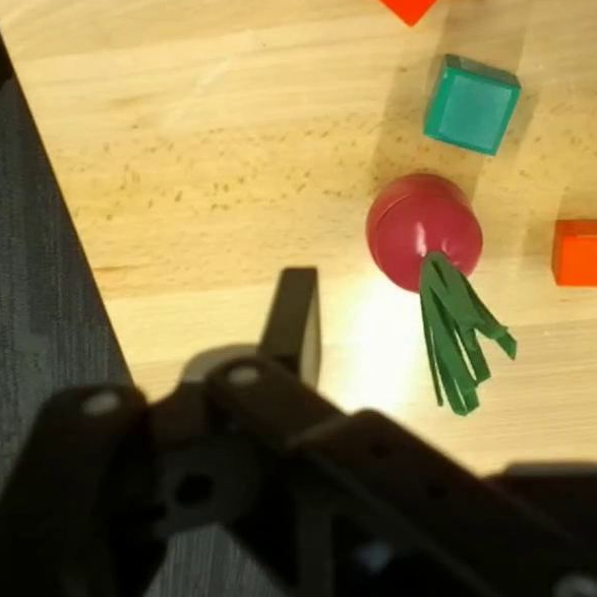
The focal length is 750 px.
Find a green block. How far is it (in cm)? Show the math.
Pixel: (477, 88)
Endpoints: (458, 145), (485, 65)
Size in the image = √((485 - 458)² + (145 - 65)²) = 84 px
Real size ≈ 3.5 cm
Depth = focal length · real size / size in the image = 750 · 3.5 / 84 = 31.2 cm
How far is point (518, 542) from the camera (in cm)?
7.2
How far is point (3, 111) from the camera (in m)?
1.247
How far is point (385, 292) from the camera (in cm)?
39.3
